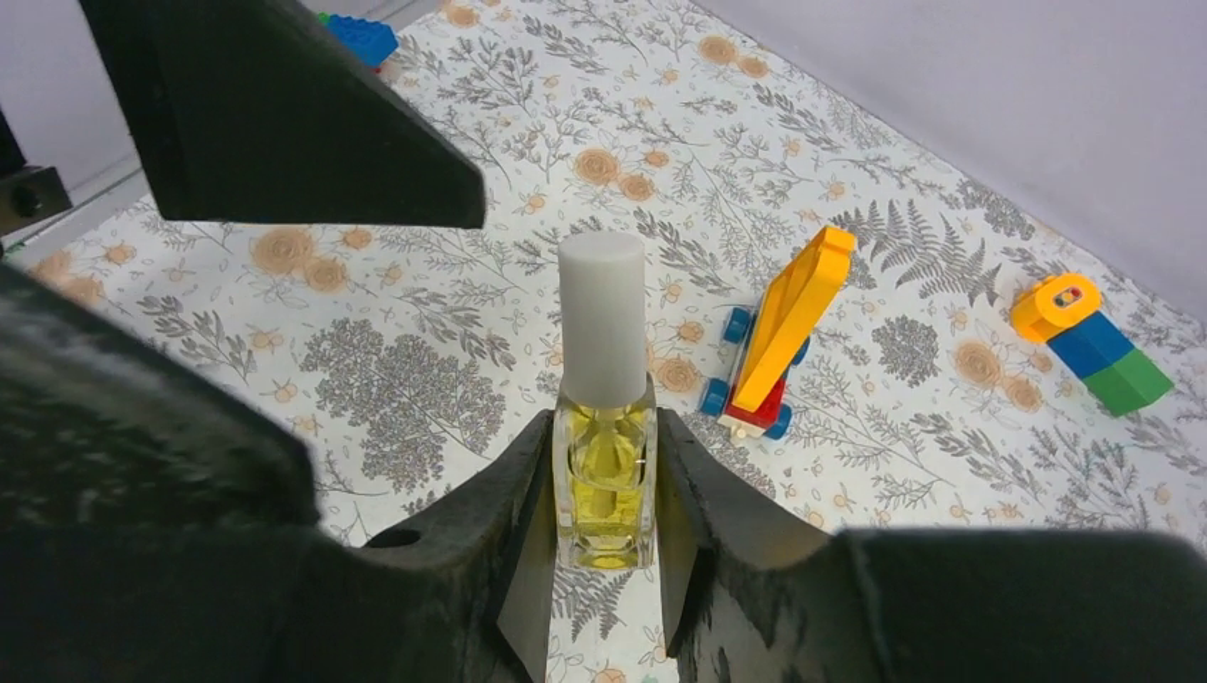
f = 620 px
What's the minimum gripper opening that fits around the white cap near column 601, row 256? 1.5 centimetres
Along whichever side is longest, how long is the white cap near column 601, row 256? 3.2 centimetres
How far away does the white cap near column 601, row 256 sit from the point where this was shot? 10.5 centimetres
